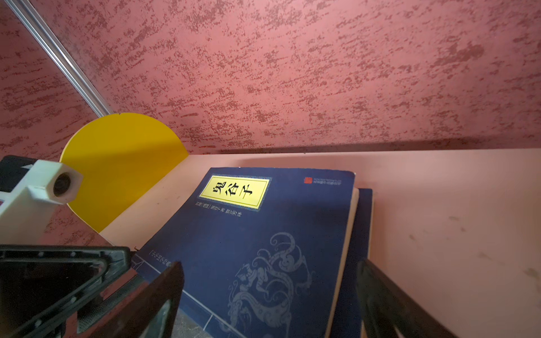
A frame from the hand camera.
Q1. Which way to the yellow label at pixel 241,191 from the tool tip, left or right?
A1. Left.

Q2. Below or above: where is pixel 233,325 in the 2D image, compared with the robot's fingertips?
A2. Below.

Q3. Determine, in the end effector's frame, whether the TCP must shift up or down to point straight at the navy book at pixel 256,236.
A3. Down.

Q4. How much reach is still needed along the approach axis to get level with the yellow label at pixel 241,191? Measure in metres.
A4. 0.105 m.

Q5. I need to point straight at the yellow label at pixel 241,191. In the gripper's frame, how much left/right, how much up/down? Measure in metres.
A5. 0.029 m left; 0.025 m down.

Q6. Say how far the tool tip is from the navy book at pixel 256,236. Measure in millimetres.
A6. 62 mm.

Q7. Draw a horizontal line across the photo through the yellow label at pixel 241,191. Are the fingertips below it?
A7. Yes.

